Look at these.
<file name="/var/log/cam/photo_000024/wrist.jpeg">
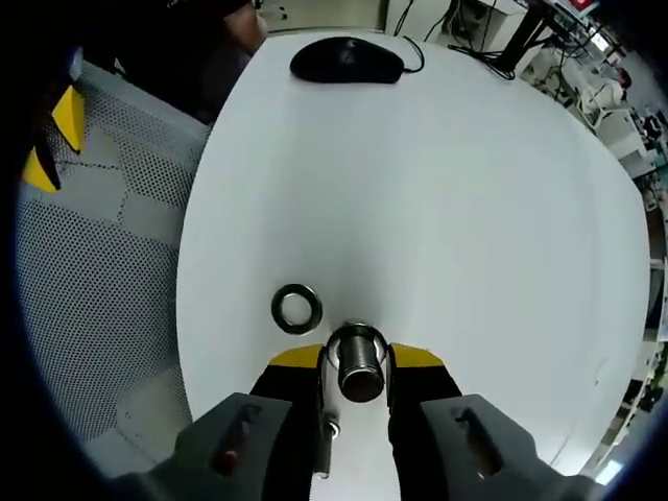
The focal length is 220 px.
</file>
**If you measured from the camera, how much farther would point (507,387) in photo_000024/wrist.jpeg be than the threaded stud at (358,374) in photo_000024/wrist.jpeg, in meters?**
0.056 m

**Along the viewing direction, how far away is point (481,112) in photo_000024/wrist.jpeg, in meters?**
0.168 m

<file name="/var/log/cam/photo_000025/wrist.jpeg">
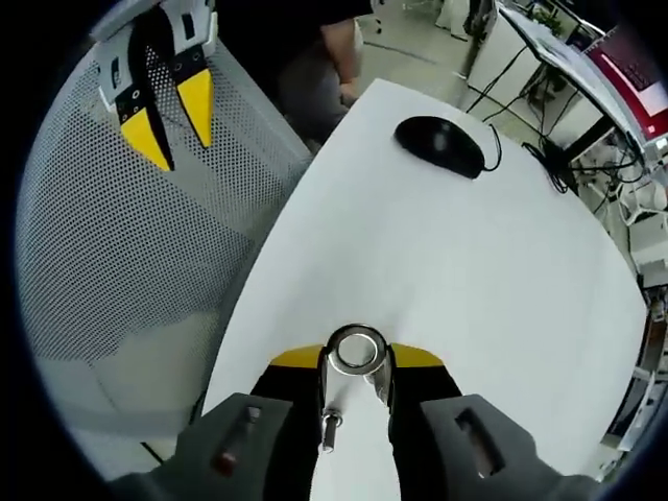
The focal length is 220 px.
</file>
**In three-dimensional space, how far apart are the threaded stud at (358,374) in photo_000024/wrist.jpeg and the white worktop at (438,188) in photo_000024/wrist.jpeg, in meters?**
0.143 m

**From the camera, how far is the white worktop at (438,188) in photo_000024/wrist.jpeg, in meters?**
0.157 m

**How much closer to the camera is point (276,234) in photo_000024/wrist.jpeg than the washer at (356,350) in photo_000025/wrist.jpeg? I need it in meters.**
0.038 m

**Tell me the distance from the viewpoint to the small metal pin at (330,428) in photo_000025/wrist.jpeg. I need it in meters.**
0.157 m

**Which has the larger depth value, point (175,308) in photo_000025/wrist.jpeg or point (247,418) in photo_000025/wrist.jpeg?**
Point (175,308) in photo_000025/wrist.jpeg

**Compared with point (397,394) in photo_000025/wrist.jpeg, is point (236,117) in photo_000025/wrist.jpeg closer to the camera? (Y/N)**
N

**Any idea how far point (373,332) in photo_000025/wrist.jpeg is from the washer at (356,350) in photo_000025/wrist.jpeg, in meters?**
0.078 m

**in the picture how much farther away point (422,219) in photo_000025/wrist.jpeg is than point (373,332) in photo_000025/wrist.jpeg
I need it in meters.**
0.088 m

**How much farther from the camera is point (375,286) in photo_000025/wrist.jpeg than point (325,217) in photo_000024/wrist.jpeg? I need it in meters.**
0.050 m

